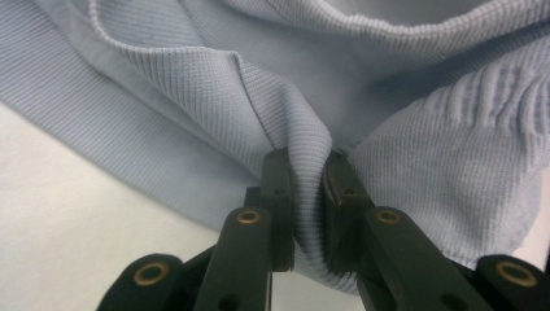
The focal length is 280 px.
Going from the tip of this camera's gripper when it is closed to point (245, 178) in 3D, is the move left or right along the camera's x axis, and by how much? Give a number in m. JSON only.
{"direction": "left", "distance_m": 0.021}

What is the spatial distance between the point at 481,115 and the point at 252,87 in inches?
2.88

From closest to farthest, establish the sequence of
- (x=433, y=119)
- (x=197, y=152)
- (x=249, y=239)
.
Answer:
1. (x=249, y=239)
2. (x=433, y=119)
3. (x=197, y=152)

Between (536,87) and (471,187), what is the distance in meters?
0.03

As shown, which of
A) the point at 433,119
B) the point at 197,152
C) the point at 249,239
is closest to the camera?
the point at 249,239

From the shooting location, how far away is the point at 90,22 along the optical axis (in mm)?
92

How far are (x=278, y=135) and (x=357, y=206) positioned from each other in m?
0.04

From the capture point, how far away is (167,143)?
104 millimetres

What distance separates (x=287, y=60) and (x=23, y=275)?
128 mm

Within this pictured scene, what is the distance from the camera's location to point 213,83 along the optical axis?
0.09m

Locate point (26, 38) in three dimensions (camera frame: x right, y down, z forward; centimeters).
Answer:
(-8.2, -3.9, 9.2)

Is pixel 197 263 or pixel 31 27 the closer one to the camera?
pixel 197 263

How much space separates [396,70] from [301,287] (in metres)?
0.10

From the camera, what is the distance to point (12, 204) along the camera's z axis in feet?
0.35

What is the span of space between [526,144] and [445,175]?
0.84 inches

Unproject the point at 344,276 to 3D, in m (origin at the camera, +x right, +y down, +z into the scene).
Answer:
(0.021, 0.036, 0.084)

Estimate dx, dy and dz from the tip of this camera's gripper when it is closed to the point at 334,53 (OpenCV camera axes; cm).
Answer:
(1.4, -4.9, 0.0)

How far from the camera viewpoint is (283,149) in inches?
3.98

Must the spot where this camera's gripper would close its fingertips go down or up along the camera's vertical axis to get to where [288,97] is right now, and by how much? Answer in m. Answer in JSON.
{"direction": "up", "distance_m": 0.028}

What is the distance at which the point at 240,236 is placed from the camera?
0.06 metres

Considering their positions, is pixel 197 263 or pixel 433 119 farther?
pixel 433 119

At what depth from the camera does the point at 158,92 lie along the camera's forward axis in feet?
0.32

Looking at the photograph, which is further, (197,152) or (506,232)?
(197,152)

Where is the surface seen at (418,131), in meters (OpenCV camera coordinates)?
(0.045, -0.008, 0.088)

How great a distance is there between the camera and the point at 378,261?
0.06 meters

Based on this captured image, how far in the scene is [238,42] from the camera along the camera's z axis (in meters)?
0.12

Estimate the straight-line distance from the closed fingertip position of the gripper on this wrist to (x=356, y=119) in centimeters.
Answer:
3.5
